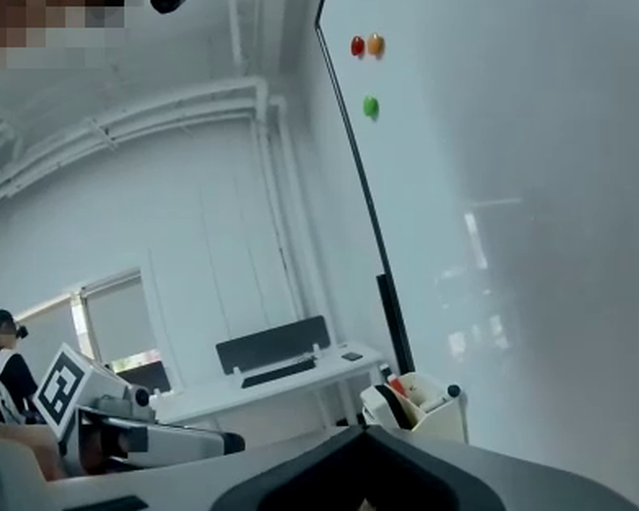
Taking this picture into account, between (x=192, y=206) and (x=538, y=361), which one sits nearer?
(x=538, y=361)

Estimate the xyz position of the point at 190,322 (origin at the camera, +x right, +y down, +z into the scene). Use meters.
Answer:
(-1.007, 0.478, 1.804)

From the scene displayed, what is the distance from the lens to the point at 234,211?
204.2 cm

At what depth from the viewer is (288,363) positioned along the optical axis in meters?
1.637

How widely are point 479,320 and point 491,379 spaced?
62mm

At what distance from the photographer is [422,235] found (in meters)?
0.266

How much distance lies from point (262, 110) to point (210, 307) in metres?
1.670

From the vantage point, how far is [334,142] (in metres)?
1.657

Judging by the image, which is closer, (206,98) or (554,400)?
(554,400)

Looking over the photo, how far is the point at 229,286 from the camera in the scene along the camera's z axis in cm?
190.7

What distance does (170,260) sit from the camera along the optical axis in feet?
6.202

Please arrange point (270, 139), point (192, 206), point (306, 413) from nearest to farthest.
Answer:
point (306, 413), point (192, 206), point (270, 139)

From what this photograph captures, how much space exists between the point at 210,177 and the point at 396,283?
2135 millimetres

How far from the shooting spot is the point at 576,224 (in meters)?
0.097

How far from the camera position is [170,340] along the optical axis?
68.82 inches

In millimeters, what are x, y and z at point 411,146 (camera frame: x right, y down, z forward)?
(96, -124, 255)

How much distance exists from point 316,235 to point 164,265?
48.52 inches

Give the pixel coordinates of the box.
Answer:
(425, 408)
